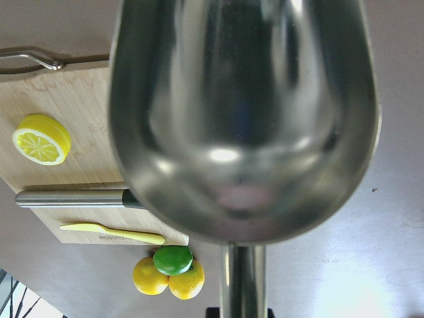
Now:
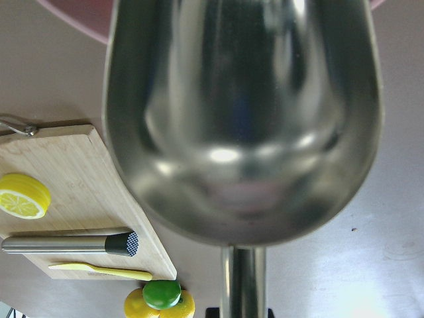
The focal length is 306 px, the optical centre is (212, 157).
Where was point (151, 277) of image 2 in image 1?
[163, 241]
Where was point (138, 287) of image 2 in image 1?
[147, 255]
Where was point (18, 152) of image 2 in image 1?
[43, 89]
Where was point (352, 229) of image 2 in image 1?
[373, 190]
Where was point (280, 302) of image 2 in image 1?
[290, 276]
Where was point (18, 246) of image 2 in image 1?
[32, 199]
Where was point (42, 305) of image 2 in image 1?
[47, 276]
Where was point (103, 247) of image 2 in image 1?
[119, 200]
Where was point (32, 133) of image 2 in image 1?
[59, 67]
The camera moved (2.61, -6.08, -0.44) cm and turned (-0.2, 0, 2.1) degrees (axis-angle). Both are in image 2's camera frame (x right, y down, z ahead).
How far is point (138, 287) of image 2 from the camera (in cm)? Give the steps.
In image 1: (147, 255)
Lens distortion: small
Without the rotation = (147, 255) rotated by (0.2, 0, -2.1) degrees = (151, 256)
Disparity in y = 256 - 287 = -31 px
Pixels from centre = 256 - 157 = 99 px
Depth = (focal length × move down - pixels from centre × move ahead) / disparity = (306 × (-6.08) - 99 × (-0.44)) / (-31) = (-1860.48 - (-43.56)) / (-31) = -1816.92 / (-31) = 58.6 cm
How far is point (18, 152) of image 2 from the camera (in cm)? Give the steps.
In image 1: (43, 89)
Lens distortion: small
Without the rotation = (43, 89) rotated by (0.2, 0, -2.1) degrees = (40, 94)
Disparity in y = 94 - 152 = -58 px
Pixels from centre = 94 - 157 = -63 px
Depth = (focal length × move down - pixels from centre × move ahead) / disparity = (306 × (-6.08) - (-63) × (-0.44)) / (-58) = (-1860.48 - 27.72) / (-58) = -1888.2 / (-58) = 32.6 cm
